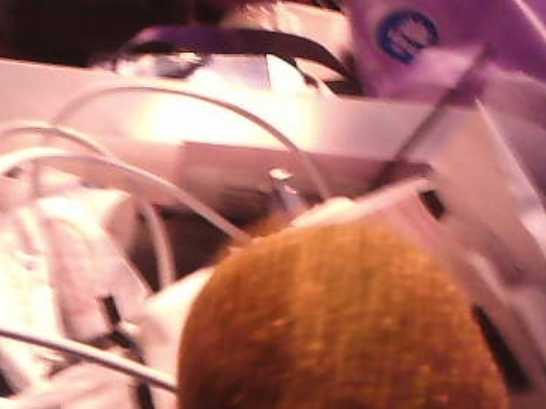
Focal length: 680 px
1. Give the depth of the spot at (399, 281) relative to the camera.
11.8 cm.
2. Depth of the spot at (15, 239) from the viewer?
19.8 cm.
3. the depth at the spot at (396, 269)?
11.9 cm.
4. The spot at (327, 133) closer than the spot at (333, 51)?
Yep.
